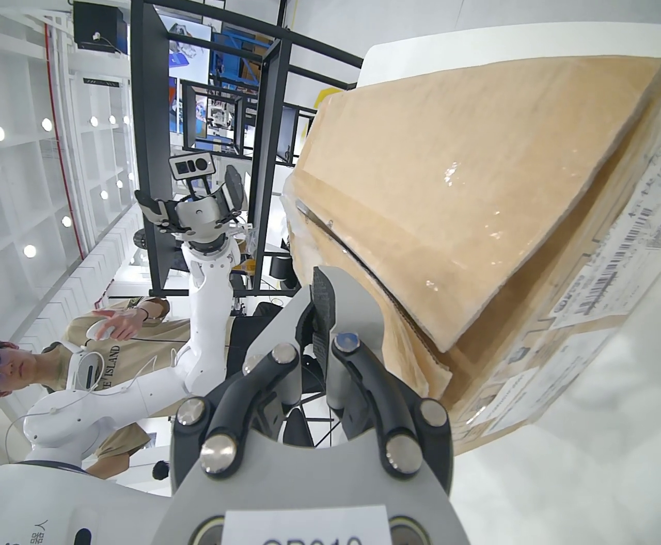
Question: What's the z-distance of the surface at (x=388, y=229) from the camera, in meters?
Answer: 0.145

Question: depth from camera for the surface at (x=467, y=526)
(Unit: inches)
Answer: 11.2

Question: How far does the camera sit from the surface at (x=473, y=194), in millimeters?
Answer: 104

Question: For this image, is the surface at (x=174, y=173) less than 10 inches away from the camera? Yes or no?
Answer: No

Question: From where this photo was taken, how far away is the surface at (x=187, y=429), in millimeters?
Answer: 62

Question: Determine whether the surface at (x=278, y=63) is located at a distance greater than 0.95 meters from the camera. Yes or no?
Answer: No

